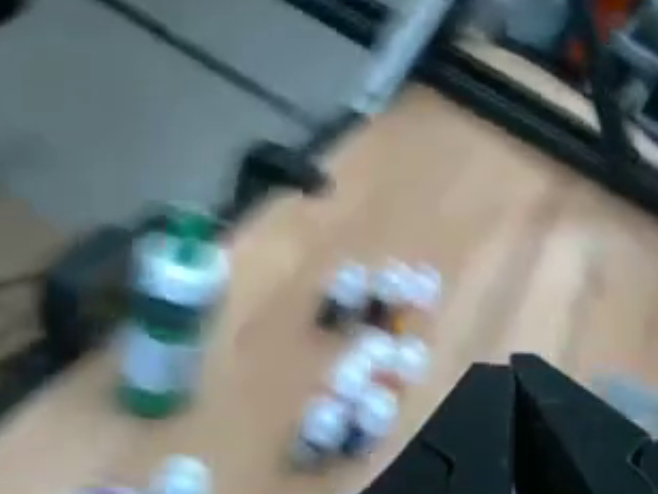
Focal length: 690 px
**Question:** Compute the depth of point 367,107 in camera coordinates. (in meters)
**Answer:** Around 0.599 m

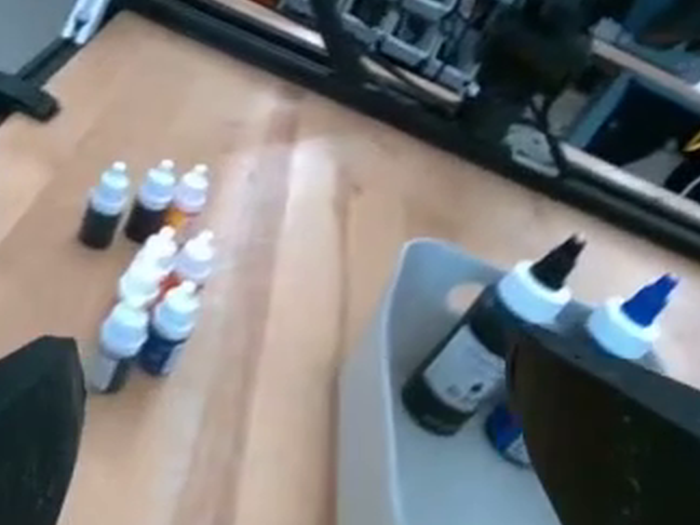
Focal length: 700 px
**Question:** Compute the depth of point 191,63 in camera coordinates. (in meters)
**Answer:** Around 0.582 m

